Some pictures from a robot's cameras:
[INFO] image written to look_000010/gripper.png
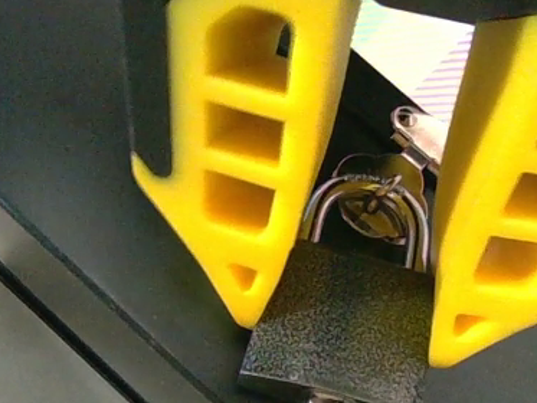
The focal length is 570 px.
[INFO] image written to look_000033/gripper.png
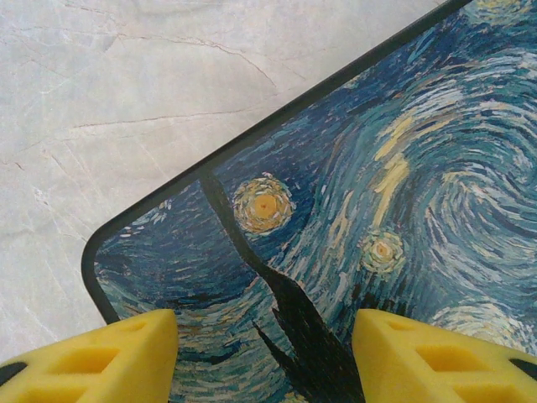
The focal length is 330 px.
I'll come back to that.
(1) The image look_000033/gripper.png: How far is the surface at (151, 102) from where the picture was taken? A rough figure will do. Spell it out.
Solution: Nineteen centimetres.
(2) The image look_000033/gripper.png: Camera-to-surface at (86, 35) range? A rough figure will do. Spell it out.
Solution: Nineteen centimetres.
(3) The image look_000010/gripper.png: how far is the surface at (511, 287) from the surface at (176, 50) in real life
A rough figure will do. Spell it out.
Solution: Six centimetres.
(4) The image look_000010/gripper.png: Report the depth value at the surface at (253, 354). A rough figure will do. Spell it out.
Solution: Nine centimetres.
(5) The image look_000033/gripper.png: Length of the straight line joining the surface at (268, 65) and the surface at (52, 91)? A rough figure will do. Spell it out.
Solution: Thirteen centimetres.
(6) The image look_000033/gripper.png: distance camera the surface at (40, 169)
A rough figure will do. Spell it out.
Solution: Nineteen centimetres.
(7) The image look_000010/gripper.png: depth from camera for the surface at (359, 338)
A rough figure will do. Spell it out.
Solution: Ten centimetres.
